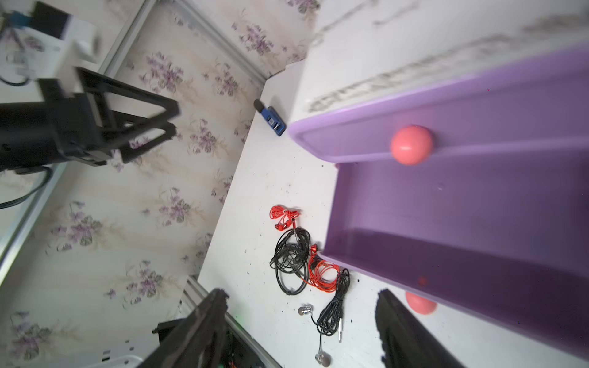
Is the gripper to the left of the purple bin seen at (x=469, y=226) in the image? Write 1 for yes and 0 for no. 1
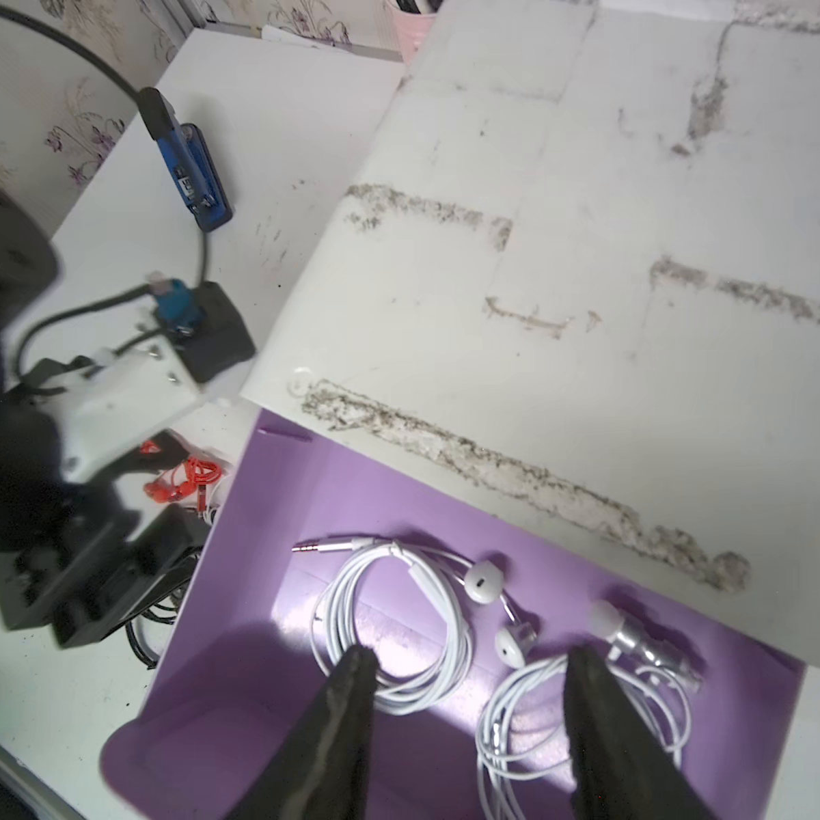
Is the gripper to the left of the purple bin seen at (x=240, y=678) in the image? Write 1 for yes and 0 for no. 0
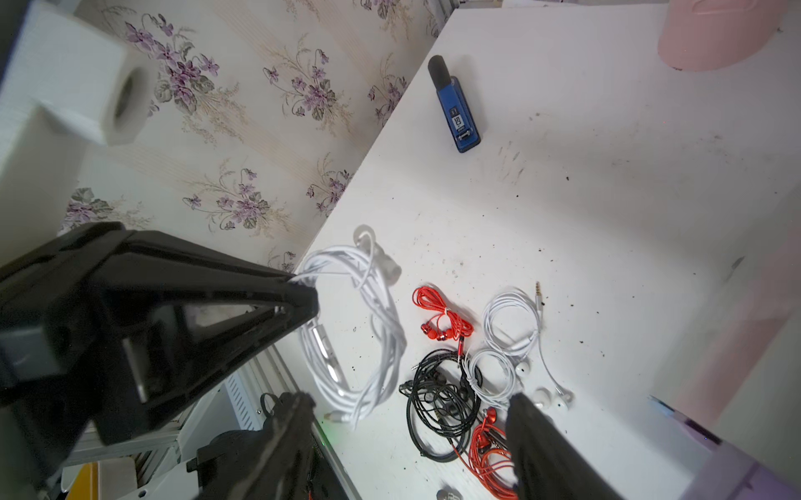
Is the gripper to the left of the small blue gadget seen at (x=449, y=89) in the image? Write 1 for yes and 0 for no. 1
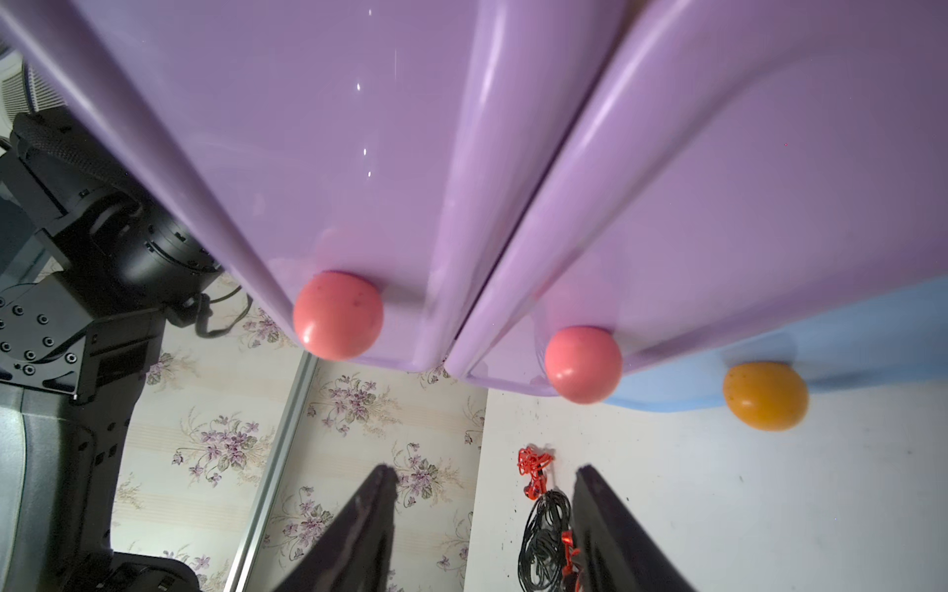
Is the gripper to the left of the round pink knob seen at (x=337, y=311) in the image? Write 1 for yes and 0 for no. 0
